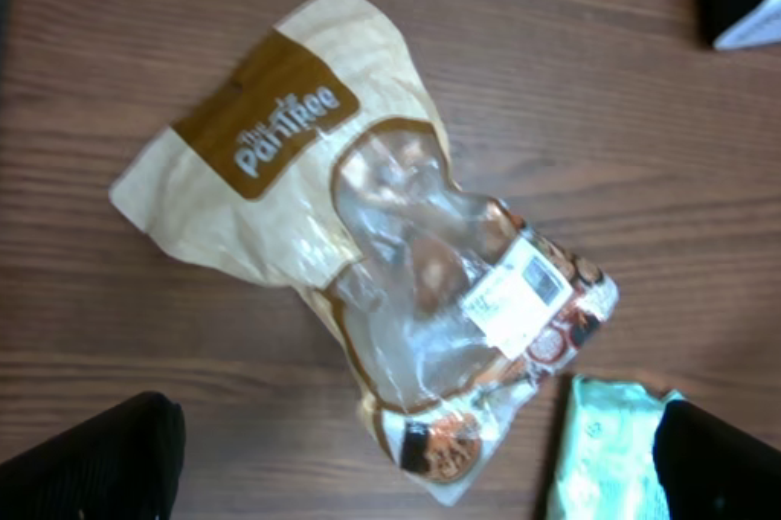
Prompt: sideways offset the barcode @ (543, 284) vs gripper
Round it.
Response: About 0.06 meters to the right.

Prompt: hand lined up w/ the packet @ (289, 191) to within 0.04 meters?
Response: nope

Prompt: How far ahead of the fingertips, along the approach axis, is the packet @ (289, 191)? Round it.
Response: About 0.12 meters, forward only.

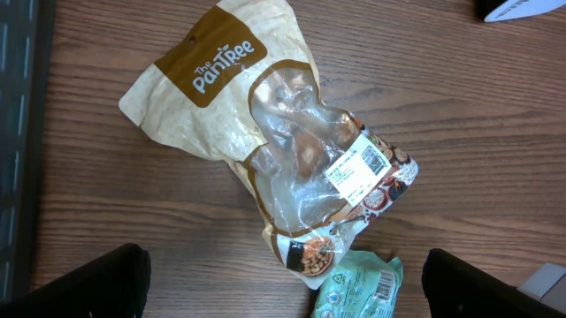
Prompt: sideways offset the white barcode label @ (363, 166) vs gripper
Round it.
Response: About 0.06 meters to the right.

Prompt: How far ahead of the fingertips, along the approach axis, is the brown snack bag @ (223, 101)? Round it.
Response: About 0.13 meters, forward only.

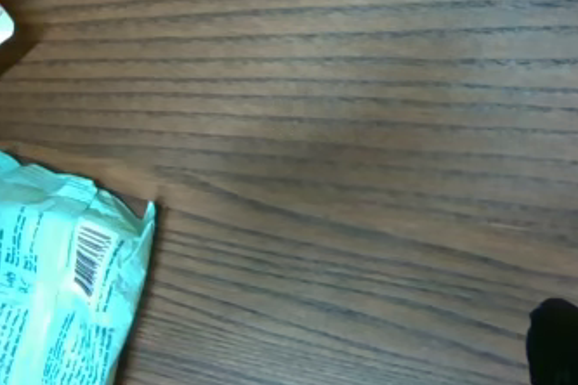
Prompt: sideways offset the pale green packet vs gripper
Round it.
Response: About 0.08 meters to the left.

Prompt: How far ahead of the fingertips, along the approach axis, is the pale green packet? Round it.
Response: About 0.10 meters, forward only.

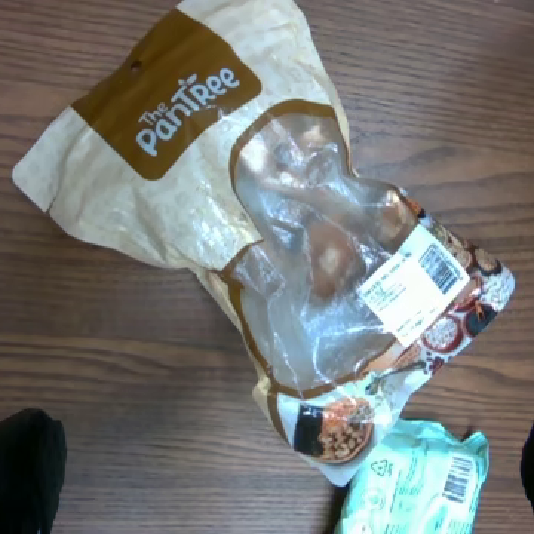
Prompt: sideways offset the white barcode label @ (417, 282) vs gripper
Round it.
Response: About 0.06 meters to the right.

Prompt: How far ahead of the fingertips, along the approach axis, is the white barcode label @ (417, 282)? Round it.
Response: About 0.13 meters, forward only.

